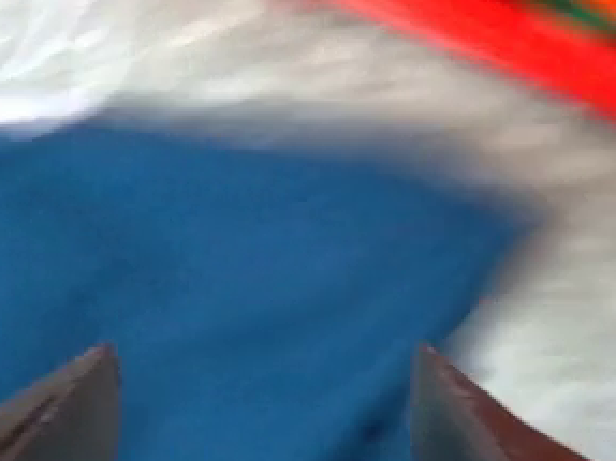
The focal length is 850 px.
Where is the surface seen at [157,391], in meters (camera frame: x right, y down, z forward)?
(-0.050, 0.054, 0.279)

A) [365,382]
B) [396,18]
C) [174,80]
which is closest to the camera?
[396,18]

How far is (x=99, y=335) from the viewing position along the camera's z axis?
273 mm

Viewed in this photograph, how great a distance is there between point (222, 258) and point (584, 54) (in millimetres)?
136

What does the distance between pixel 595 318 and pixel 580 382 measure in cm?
2.2

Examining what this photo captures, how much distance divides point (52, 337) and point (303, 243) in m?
0.089

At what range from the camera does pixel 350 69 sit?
304mm

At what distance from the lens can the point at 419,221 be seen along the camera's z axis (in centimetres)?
29.0

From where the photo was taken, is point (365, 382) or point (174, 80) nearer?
point (365, 382)

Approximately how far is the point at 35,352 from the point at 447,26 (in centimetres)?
16.0

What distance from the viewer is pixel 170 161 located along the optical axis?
0.998 feet

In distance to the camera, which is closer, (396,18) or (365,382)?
(396,18)

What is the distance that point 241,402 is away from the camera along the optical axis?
276 mm

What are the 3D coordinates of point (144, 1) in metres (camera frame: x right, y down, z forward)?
(-0.062, -0.087, 0.324)

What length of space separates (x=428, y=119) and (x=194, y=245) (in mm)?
92

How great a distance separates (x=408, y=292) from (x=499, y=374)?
4.0 centimetres

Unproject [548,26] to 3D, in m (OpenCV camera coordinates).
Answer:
(0.071, -0.060, 0.253)

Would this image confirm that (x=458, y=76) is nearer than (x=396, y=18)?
No

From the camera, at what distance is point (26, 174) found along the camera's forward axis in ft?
0.963

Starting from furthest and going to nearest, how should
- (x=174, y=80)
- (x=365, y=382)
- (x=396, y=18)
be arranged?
(x=174, y=80)
(x=365, y=382)
(x=396, y=18)

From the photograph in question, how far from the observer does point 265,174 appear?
30.1 centimetres

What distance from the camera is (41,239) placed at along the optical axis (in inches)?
11.25

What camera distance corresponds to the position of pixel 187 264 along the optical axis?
290 mm
